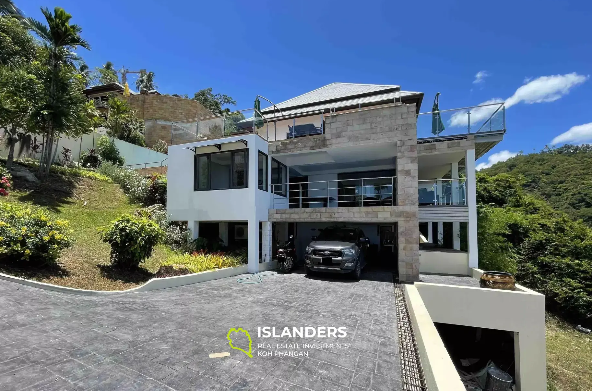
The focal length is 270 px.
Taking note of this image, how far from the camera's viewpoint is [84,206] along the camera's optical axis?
11811 mm

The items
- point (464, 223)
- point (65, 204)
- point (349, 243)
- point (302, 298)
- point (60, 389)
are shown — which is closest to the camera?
point (60, 389)

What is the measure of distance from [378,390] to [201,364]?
6.92 ft

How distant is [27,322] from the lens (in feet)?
12.8

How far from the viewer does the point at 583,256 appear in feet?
42.9

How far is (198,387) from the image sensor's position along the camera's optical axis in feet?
9.40

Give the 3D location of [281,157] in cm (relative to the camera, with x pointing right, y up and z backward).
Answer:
(-65, 171, -1212)

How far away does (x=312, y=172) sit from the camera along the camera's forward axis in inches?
582

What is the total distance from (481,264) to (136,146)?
77.0 ft

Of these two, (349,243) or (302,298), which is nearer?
(302,298)

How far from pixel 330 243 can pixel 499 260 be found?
7.45m

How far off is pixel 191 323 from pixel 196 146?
26.8ft

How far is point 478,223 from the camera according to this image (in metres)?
12.4

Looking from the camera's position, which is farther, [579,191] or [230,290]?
[579,191]

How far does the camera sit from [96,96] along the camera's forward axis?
1297 inches

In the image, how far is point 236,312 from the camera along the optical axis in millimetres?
5472

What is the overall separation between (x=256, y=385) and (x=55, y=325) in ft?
10.9

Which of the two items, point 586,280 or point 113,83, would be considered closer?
point 586,280

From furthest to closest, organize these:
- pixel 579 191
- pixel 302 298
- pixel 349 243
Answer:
pixel 579 191
pixel 349 243
pixel 302 298

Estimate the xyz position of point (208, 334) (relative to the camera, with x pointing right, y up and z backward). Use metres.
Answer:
(-1.39, -2.20, -4.28)

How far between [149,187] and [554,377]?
56.8 feet

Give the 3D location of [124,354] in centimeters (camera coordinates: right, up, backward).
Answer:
(-221, -204, -343)

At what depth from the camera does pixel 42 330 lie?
148 inches
